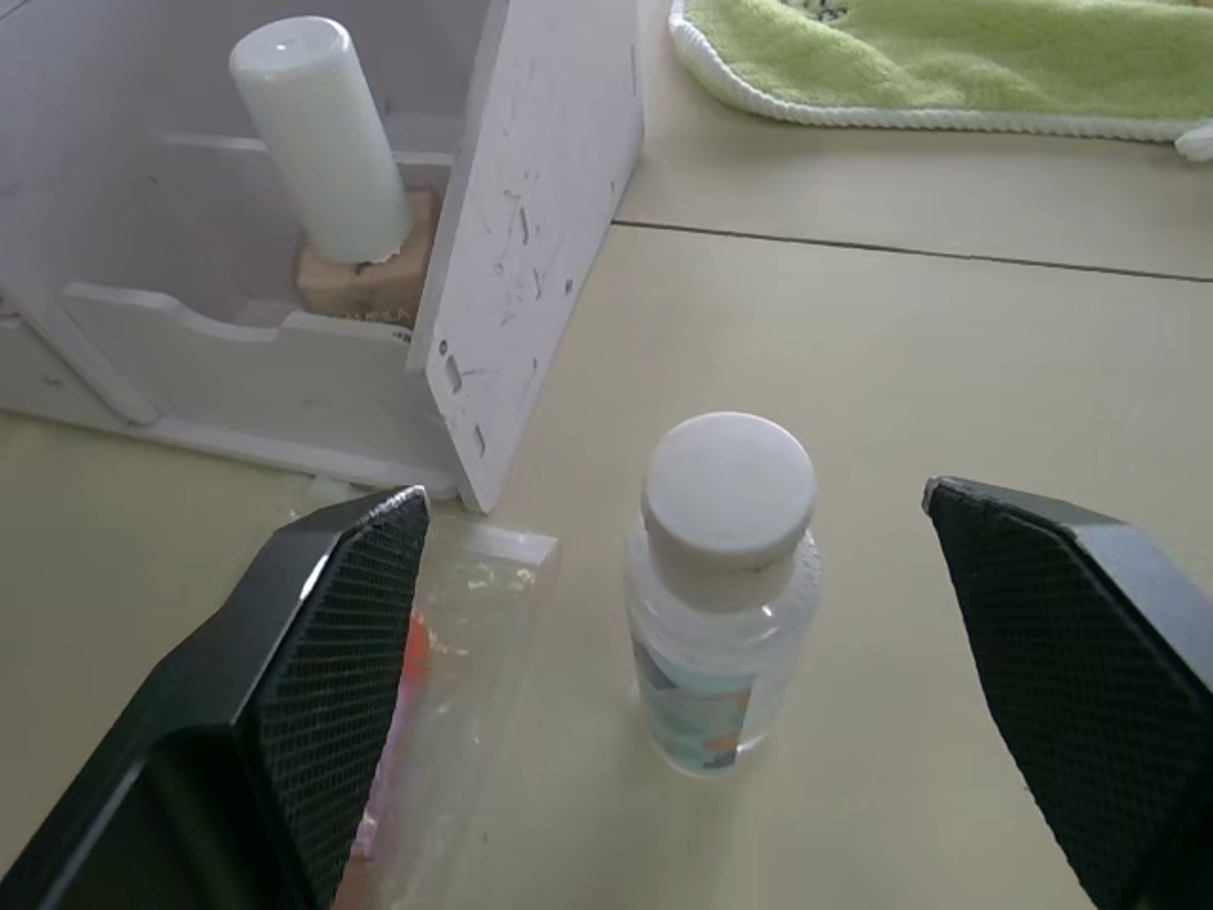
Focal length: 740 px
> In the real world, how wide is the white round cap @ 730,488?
23 millimetres
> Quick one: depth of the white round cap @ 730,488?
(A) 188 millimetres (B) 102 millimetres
(B) 102 millimetres
